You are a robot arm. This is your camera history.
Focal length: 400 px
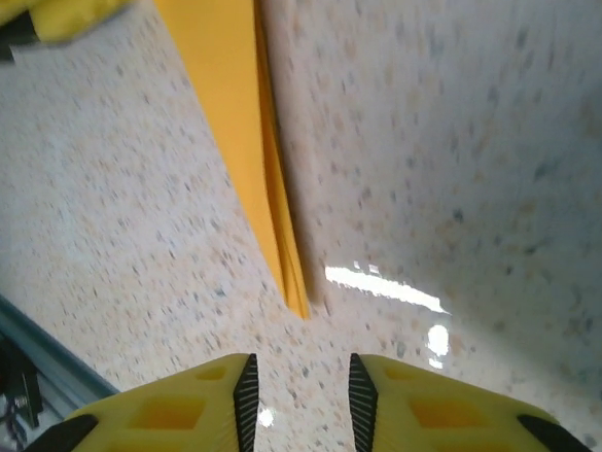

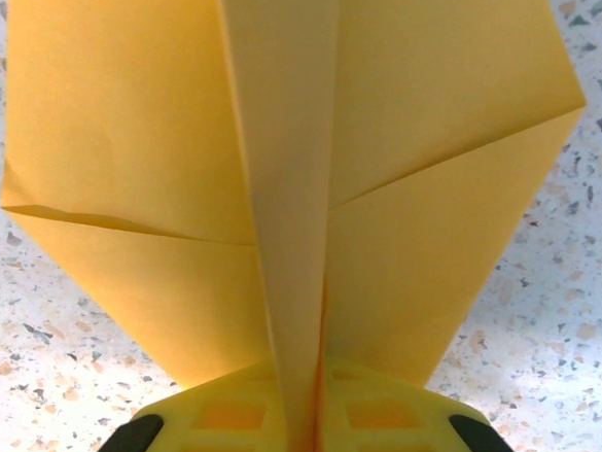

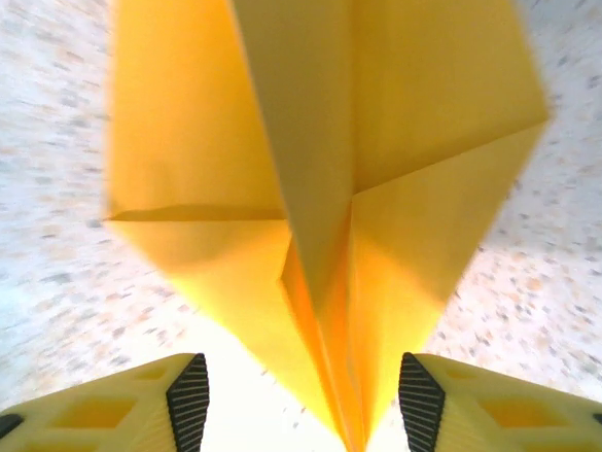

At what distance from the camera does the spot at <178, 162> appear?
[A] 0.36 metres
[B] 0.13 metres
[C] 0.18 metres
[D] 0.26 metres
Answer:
[B]
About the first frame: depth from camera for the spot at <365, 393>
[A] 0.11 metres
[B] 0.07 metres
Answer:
[B]
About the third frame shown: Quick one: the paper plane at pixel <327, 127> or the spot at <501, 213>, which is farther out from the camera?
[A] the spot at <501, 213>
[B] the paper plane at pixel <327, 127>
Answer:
[A]
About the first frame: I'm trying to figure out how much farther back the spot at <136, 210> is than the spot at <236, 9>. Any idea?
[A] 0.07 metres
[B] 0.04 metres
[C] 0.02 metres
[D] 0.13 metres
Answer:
[A]
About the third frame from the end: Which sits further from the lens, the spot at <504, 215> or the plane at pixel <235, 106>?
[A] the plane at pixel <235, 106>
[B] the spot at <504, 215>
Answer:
[A]
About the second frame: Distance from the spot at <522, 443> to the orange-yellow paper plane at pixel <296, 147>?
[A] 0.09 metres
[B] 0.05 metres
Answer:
[A]
